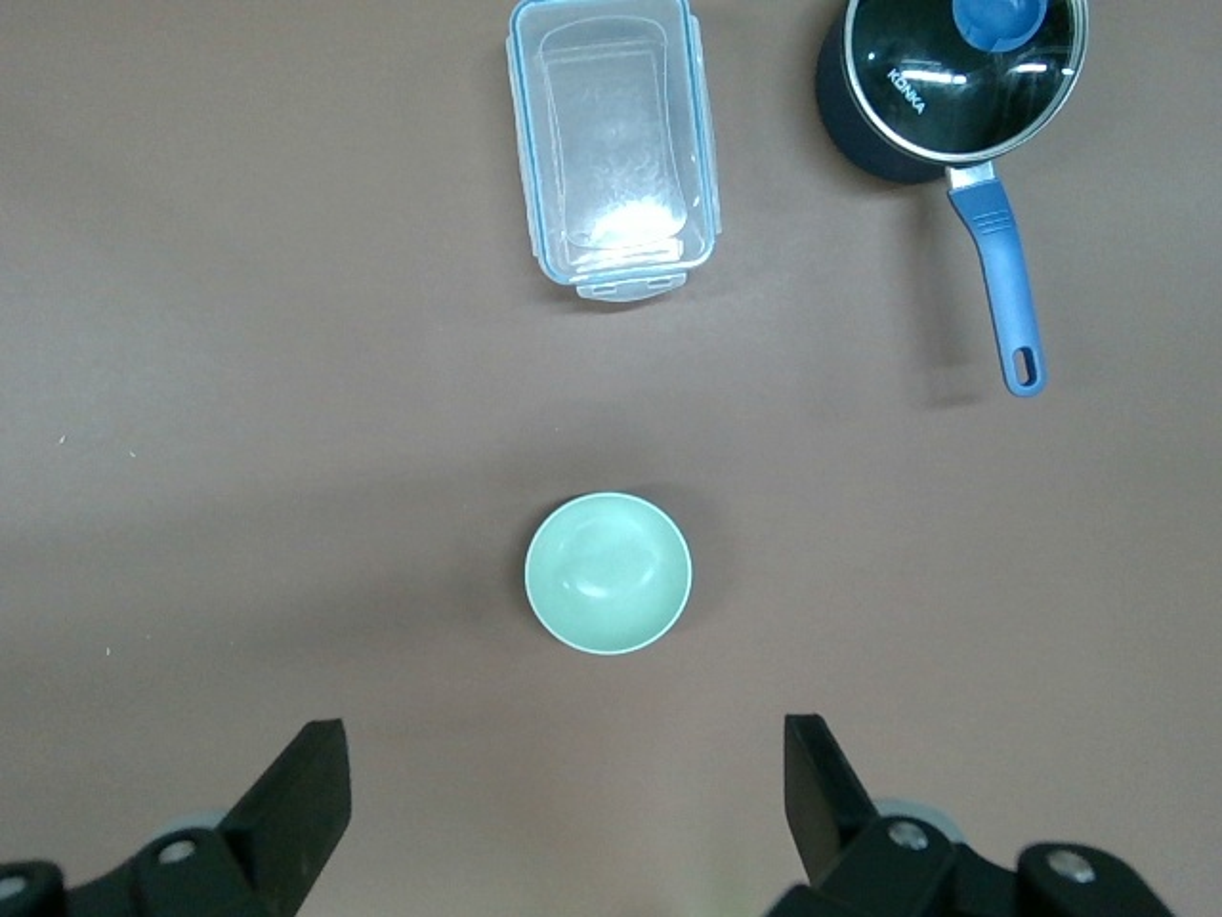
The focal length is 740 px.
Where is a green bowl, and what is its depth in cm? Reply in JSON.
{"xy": [608, 562], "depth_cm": 62.9}
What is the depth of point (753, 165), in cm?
59.5
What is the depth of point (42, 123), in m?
0.580
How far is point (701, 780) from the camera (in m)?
0.662
